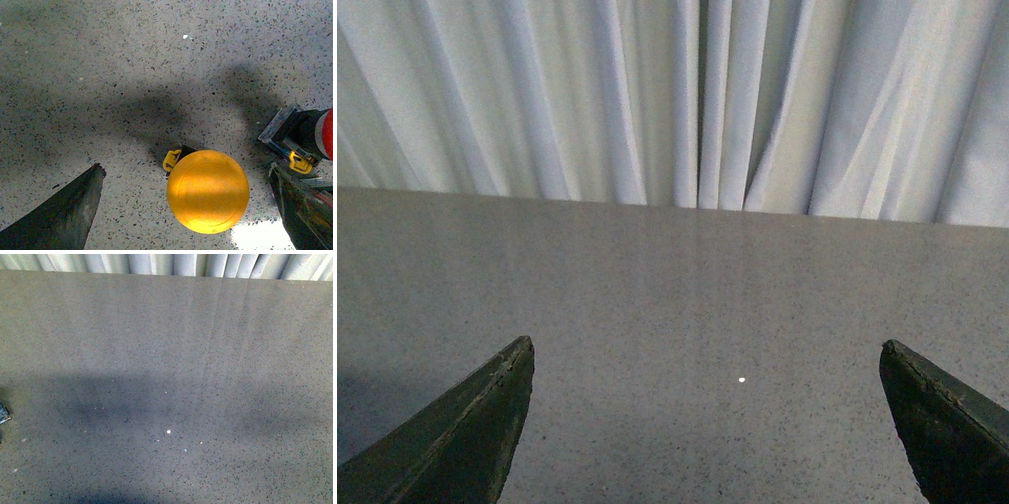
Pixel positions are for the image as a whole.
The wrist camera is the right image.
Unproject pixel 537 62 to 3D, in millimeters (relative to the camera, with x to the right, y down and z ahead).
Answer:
(-197, -281, 600)

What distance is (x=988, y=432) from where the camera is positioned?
0.07 m

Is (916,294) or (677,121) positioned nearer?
(916,294)

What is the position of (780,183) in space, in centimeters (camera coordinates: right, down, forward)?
(16.3, -11.2, 63.3)

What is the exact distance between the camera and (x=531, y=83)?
2.035 ft

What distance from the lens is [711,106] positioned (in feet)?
1.88

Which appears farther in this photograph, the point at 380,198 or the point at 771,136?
the point at 380,198

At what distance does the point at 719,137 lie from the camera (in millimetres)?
595

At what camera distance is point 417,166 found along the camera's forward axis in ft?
2.45

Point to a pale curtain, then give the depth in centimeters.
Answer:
(682, 94), 57.8 centimeters

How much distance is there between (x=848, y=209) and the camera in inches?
24.24

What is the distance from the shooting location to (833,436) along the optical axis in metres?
0.33

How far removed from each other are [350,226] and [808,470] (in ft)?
2.43

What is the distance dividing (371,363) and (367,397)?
1.80 inches

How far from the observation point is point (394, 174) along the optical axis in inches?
30.64

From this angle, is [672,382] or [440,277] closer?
[672,382]

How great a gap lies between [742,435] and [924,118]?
0.47 metres

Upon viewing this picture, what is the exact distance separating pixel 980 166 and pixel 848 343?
332mm
